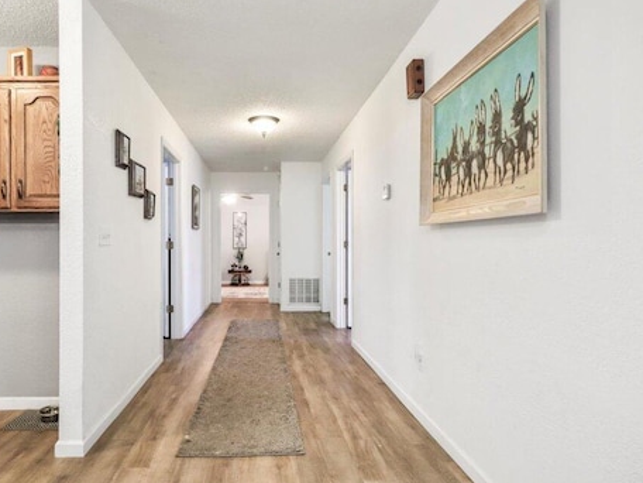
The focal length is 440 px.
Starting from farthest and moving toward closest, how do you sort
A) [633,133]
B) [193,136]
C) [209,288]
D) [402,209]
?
[209,288] → [193,136] → [402,209] → [633,133]

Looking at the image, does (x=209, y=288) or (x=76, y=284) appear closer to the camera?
(x=76, y=284)

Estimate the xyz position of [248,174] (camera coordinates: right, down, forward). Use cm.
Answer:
(-131, -117, 767)

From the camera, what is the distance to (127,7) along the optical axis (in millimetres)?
2336

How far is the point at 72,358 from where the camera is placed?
207 cm

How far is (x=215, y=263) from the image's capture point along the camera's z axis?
24.9ft

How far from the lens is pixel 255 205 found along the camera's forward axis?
12.0m

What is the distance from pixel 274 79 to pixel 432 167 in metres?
1.66

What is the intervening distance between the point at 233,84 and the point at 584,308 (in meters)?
3.00

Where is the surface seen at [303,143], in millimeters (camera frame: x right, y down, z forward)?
(-250, -1241, 5660)

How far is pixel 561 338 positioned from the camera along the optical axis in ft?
4.73

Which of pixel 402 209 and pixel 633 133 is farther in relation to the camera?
pixel 402 209

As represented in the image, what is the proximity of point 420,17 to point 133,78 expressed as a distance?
1922 mm

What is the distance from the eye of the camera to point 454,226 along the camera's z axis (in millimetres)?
2239

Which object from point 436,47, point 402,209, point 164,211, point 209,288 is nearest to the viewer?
point 436,47

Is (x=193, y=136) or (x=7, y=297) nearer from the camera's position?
(x=7, y=297)

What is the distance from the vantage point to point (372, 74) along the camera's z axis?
343 cm

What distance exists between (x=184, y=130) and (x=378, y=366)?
3.29 metres

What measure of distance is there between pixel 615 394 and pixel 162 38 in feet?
9.33

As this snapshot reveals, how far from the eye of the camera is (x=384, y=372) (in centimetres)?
339

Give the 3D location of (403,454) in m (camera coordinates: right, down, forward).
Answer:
(0.41, 1.07, 2.21)

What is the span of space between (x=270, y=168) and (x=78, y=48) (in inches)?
206

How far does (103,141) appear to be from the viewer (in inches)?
94.8
